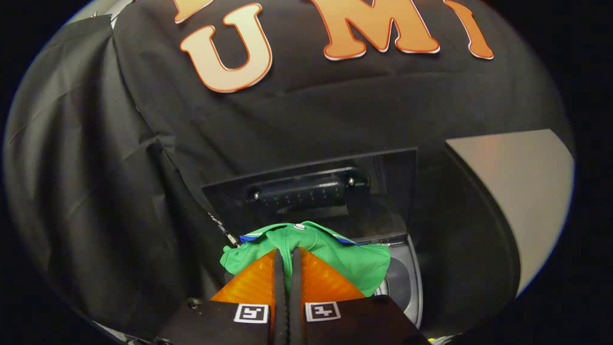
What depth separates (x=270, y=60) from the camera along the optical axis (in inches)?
18.24

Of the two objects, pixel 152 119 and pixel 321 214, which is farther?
pixel 152 119

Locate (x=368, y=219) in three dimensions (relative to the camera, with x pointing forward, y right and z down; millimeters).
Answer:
(327, 112, 96)

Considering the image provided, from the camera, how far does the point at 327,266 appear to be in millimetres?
108

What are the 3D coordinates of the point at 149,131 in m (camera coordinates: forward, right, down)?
(0.526, -0.578, -0.172)

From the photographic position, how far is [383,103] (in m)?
0.522

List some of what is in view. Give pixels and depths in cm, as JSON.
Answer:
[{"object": "washing machine", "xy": [403, 285], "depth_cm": 30.5}, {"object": "small garment", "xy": [315, 248], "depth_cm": 13.8}]

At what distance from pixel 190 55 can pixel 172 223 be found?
2.286 ft

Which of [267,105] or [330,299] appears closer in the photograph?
[330,299]

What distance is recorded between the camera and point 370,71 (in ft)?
1.516

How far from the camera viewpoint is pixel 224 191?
30.1 centimetres

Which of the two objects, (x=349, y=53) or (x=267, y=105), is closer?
(x=349, y=53)

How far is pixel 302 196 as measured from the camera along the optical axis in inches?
11.51

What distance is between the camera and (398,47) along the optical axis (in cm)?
39.7

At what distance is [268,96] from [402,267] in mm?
632

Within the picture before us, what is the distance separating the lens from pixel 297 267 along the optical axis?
0.343 feet

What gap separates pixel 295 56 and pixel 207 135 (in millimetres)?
459

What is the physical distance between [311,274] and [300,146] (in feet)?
1.880
